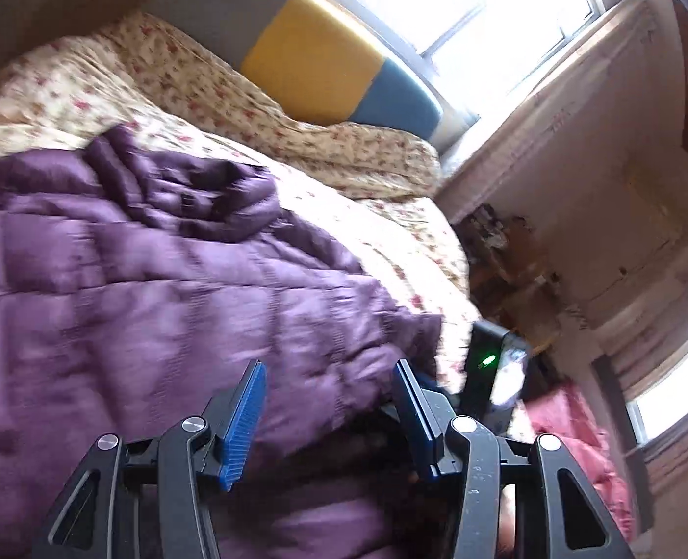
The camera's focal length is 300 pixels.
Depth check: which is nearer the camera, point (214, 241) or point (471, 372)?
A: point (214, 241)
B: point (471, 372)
B: point (471, 372)
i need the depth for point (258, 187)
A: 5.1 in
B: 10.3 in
B: 10.3 in
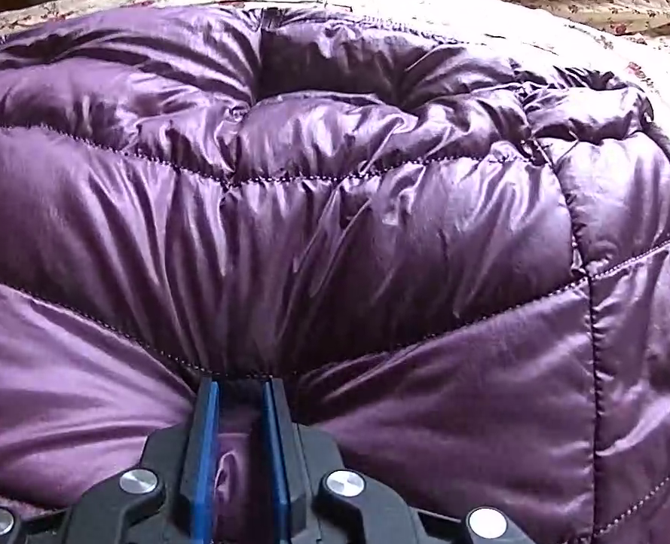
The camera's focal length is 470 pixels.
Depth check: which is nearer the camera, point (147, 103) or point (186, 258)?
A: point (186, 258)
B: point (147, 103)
A: point (186, 258)
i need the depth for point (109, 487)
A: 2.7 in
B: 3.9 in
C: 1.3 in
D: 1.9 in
A: 2.7 in
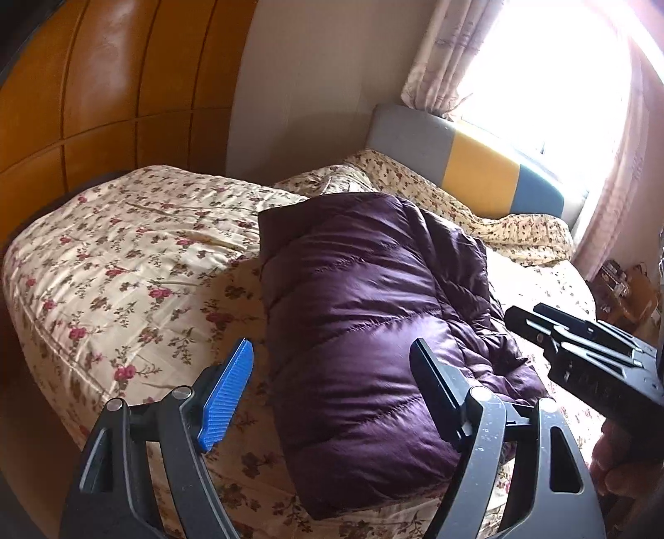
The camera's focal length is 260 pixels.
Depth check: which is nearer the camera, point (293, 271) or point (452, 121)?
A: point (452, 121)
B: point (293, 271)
B: point (293, 271)
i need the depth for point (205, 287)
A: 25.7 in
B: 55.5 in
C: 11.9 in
C: 11.9 in
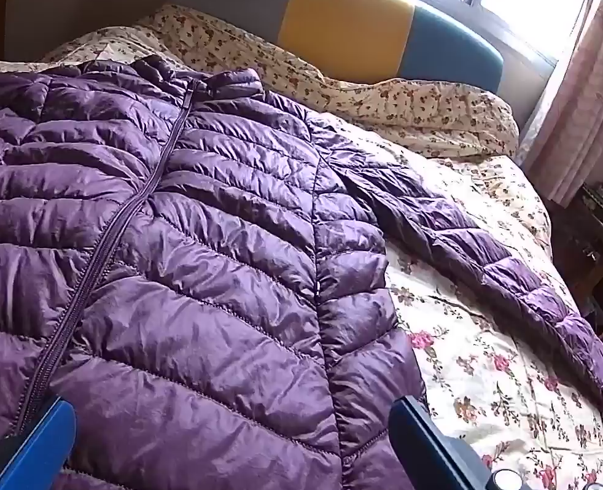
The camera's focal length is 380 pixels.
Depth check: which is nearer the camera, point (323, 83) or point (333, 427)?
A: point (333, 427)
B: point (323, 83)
A: point (333, 427)
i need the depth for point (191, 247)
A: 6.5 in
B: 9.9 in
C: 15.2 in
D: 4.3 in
B: 9.9 in
